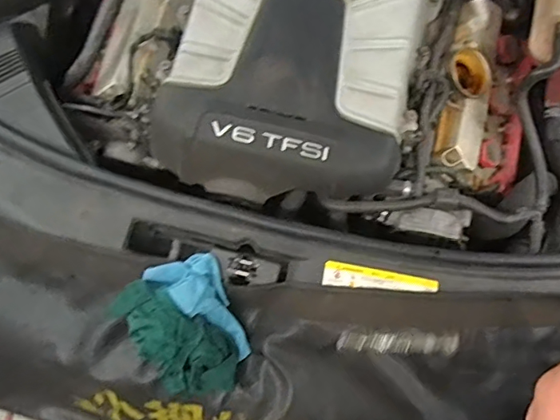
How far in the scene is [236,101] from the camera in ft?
2.127

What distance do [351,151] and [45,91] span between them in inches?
16.05

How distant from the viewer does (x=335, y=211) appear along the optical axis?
0.679 m

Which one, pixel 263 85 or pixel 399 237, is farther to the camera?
pixel 399 237

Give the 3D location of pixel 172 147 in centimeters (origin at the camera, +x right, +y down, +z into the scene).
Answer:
(-14.3, -8.4, 68.0)

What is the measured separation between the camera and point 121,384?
631 mm

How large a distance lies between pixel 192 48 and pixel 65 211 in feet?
0.879

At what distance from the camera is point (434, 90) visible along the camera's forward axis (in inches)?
27.18

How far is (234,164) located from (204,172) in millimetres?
45

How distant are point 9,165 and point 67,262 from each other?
14.9cm

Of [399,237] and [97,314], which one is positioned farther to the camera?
[399,237]

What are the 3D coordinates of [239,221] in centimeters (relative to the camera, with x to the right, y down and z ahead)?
(-5.0, 1.4, 62.1)

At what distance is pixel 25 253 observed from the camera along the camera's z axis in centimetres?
65.6

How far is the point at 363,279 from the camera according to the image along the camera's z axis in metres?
0.611

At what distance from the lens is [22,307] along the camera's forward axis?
0.664m

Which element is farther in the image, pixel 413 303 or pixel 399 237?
pixel 399 237

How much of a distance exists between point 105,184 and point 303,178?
0.250 m

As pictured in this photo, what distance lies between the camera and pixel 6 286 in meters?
0.668

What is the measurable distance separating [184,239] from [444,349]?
19.98 inches

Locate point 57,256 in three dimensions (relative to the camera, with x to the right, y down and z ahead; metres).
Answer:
(-0.278, 0.059, 0.644)

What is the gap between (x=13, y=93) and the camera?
65.3 centimetres
